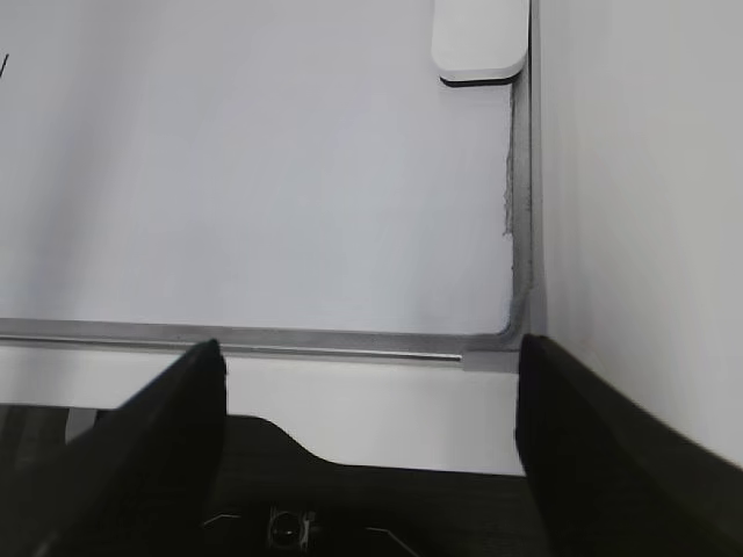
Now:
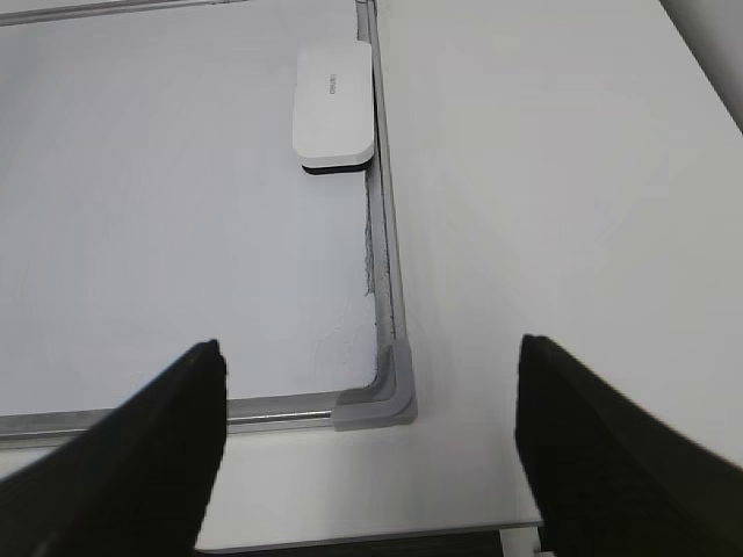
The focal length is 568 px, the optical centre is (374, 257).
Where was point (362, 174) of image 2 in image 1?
[508, 89]
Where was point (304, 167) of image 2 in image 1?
[443, 79]
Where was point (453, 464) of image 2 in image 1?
hidden
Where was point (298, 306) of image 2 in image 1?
[431, 241]
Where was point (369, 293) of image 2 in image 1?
[507, 232]
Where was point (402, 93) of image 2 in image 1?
out of view
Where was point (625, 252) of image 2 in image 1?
out of view
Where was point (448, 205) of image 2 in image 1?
[605, 131]
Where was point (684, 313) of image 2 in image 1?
out of view
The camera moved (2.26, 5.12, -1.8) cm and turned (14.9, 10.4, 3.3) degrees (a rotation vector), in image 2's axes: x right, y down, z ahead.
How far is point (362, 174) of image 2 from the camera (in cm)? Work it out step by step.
In image 1: (508, 89)
Lens distortion: small
Corrected for the turn = (508, 89) rotated by (-14.9, -10.4, -3.3) degrees = (394, 240)
Shift in y = 240 − 174 = 66 px
Pixels from centre = 240 − 257 = -17 px
Depth = (focal length × move down − pixels from centre × move ahead) ÷ shift = (568 × 5.12 − (-17) × (-1.8)) ÷ 66 = (2908.16 − 30.6) ÷ 66 = 2877.56 ÷ 66 = 43.6 cm
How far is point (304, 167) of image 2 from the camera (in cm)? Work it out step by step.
In image 1: (443, 79)
Lens distortion: small
Corrected for the turn = (443, 79) rotated by (-14.9, -10.4, -3.3) degrees = (333, 232)
Shift in y = 232 − 167 = 65 px
Pixels from centre = 232 − 257 = -25 px
Depth = (focal length × move down − pixels from centre × move ahead) ÷ shift = (568 × 5.12 − (-25) × (-1.8)) ÷ 65 = (2908.16 − 45) ÷ 65 = 2863.16 ÷ 65 = 44.0 cm
